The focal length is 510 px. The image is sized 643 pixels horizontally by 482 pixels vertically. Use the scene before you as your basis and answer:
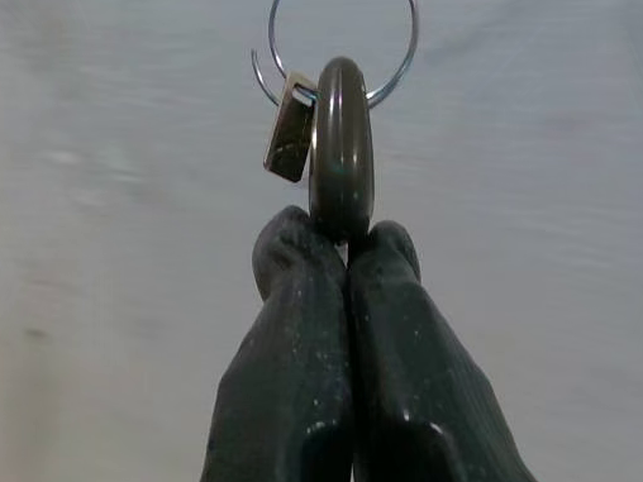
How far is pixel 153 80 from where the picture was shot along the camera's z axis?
234 mm

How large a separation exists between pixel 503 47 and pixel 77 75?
200 millimetres

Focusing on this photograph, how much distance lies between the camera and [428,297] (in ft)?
0.245

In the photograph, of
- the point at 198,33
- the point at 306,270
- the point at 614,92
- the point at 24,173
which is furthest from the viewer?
the point at 24,173

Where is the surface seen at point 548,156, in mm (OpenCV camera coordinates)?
(78, -29, 179)

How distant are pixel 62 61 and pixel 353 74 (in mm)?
218

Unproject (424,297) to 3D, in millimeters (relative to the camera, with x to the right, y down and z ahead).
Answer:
(15, 8, 74)

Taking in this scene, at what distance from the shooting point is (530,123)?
0.178 metres

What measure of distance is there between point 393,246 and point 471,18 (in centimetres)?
11.6

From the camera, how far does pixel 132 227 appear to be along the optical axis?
0.272 metres

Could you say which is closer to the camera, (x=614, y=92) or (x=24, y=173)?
(x=614, y=92)

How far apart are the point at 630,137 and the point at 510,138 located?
36 millimetres

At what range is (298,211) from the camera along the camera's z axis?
4.07 inches

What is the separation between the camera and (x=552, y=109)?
0.569 ft

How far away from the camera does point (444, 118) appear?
0.188 meters

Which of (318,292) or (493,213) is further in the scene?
(493,213)

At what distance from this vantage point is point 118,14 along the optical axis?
23.0cm

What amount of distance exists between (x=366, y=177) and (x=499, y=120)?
108 mm

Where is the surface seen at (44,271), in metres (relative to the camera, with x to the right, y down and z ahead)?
(-0.176, 0.019, 0.318)

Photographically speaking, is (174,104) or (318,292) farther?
(174,104)

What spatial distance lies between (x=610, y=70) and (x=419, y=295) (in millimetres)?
133

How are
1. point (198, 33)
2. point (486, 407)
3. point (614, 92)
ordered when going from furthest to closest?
point (198, 33)
point (614, 92)
point (486, 407)

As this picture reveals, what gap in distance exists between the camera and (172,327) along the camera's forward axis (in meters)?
0.284
